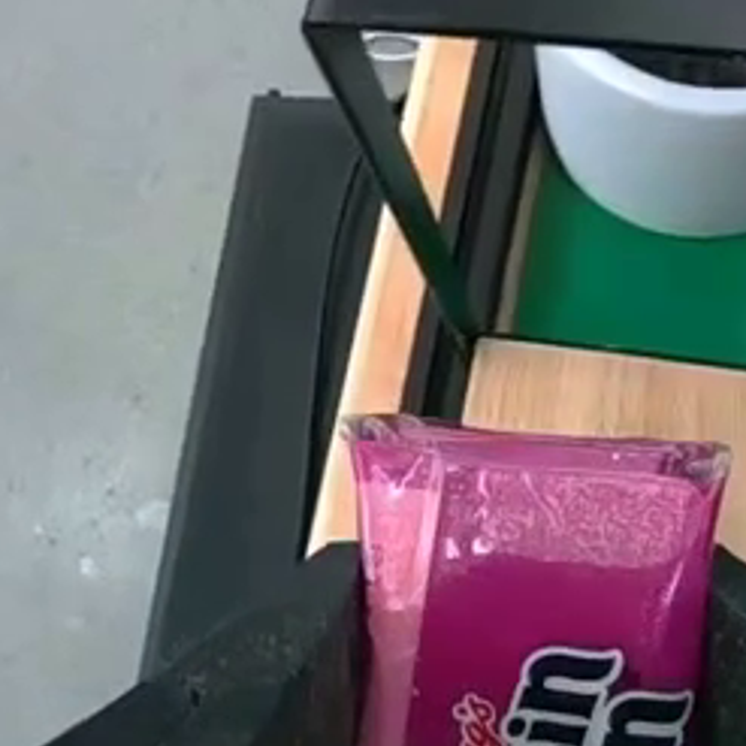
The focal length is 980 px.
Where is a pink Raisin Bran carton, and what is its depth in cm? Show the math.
Location: (533, 530)
Edges: (369, 682), (692, 698)
Span in pixels = √((692 − 369)² + (698 − 682)²) = 323 px
Real span ≈ 3.0 cm
Depth = focal length × real span ÷ span in pixels = 980 × 3.0 ÷ 323 = 9.1 cm
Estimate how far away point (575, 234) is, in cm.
29.2
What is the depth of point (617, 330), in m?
0.28
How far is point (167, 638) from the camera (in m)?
0.62
